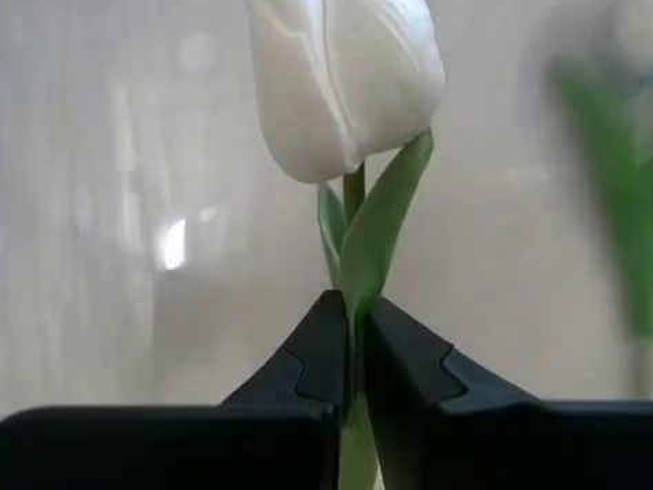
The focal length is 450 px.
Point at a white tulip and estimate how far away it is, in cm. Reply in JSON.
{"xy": [345, 50], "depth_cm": 8.3}
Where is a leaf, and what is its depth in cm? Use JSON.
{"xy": [376, 226], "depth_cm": 9.6}
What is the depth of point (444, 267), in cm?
17.8
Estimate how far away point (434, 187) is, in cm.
17.9
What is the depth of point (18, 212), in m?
0.167
